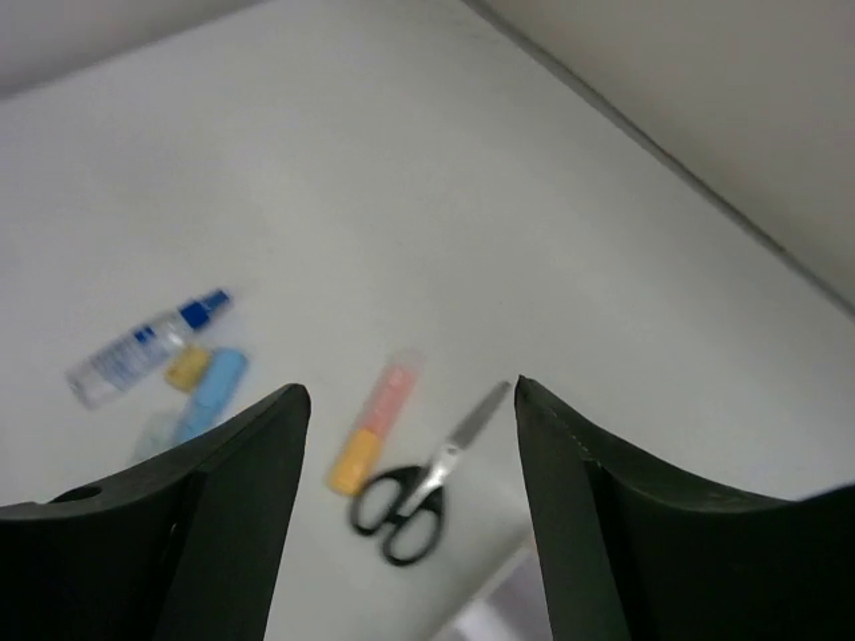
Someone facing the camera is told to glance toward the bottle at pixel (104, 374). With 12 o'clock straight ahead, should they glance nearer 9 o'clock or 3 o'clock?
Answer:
3 o'clock
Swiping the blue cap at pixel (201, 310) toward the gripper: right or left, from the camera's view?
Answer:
Right
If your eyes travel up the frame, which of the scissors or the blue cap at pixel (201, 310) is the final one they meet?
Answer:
The blue cap
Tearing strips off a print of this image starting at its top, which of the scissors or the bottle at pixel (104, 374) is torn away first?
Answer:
The bottle
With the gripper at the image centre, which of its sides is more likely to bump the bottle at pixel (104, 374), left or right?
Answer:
Left
